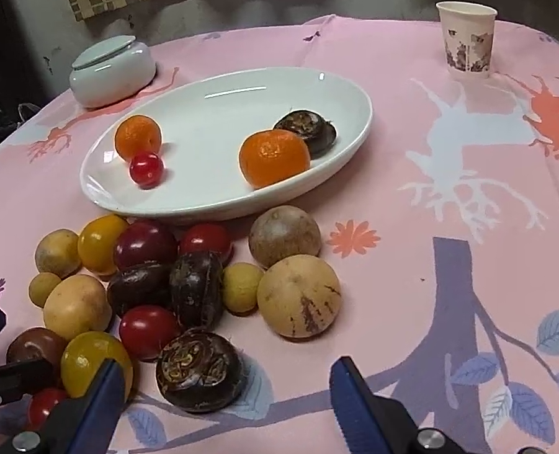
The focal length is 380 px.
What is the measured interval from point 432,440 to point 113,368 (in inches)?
3.61

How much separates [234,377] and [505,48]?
1.844 feet

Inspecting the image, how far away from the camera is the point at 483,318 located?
6.95 inches

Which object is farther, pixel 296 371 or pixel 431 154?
pixel 431 154

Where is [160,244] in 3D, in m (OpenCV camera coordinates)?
(-0.070, 0.009, 0.216)

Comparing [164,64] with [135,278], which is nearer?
[135,278]

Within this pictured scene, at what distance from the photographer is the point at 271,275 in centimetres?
18.5

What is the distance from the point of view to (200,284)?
18.0 cm

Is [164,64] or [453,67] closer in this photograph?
[453,67]

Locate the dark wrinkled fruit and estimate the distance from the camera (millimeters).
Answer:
[201,371], 159 millimeters

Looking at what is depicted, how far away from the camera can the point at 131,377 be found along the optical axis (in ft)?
0.556

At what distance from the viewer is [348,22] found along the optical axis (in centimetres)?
57.6

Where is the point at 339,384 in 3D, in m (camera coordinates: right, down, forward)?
(0.020, 0.048, 0.110)

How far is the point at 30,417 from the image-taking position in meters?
0.147

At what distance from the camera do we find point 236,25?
3.499 ft

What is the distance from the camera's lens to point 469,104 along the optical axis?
0.332 meters

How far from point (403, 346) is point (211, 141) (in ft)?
0.822

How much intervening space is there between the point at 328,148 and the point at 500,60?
0.324m
